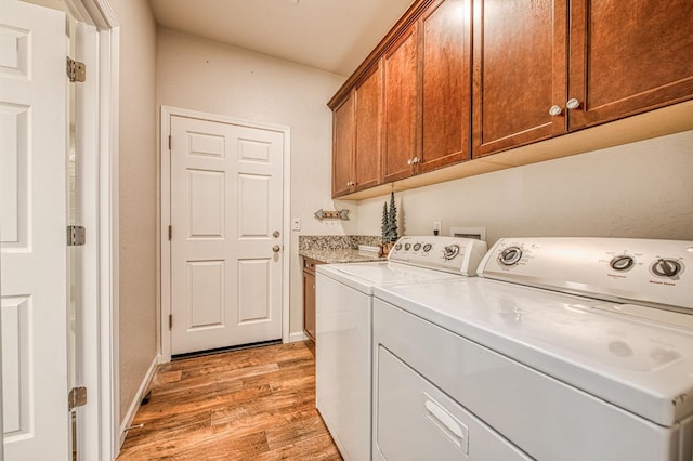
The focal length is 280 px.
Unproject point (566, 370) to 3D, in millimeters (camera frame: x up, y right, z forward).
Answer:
(-230, 361, 455)

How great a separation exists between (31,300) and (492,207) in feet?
7.05

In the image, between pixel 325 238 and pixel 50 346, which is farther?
pixel 325 238

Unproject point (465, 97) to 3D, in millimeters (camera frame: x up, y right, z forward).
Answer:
(603, 539, 1262)

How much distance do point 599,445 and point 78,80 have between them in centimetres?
200

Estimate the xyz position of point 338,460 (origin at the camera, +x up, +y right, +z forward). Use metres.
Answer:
(-1.07, -0.04, 1.29)

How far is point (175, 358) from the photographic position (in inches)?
90.3

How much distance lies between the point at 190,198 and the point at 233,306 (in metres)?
1.01

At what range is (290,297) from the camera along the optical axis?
266cm

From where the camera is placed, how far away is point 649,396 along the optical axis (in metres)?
0.37

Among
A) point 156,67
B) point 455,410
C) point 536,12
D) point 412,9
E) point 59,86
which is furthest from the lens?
point 156,67

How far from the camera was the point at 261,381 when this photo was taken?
6.41 feet

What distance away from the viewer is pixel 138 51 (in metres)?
1.70

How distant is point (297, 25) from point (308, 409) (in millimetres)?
2715

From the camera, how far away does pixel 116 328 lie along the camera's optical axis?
1321mm

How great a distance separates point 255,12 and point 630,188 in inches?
96.5

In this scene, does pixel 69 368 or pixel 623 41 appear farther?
pixel 69 368

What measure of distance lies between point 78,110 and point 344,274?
4.56 ft

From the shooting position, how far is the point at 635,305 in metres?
0.74

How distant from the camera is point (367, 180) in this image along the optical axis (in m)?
2.10

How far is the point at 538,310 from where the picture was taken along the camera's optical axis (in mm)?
723

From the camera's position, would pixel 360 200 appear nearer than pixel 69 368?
No

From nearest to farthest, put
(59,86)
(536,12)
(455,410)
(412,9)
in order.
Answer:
(455,410) → (536,12) → (59,86) → (412,9)
